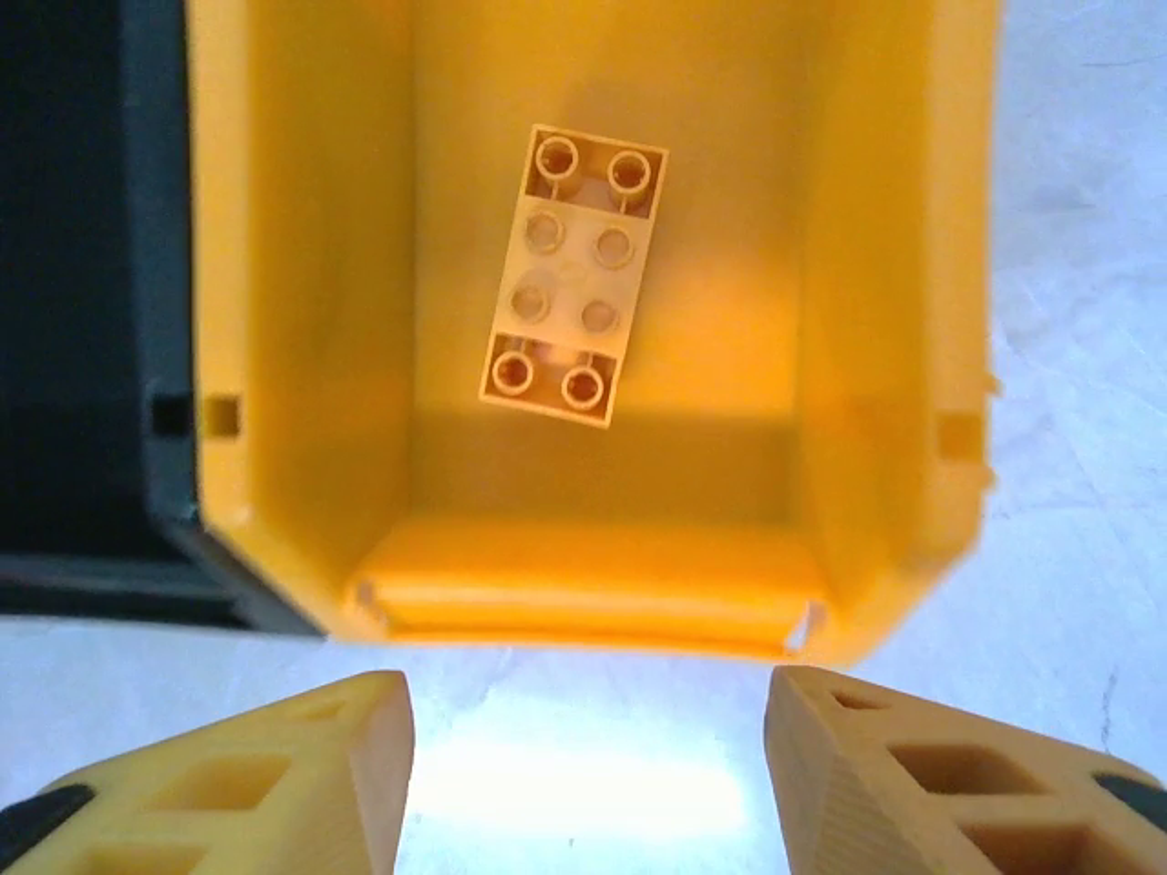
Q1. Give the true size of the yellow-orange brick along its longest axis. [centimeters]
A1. 6.2 cm

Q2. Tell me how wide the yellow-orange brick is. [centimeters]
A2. 3.0 cm

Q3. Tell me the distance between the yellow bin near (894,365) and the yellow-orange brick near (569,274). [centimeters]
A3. 7.2 cm

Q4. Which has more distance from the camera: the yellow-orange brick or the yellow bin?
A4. the yellow-orange brick

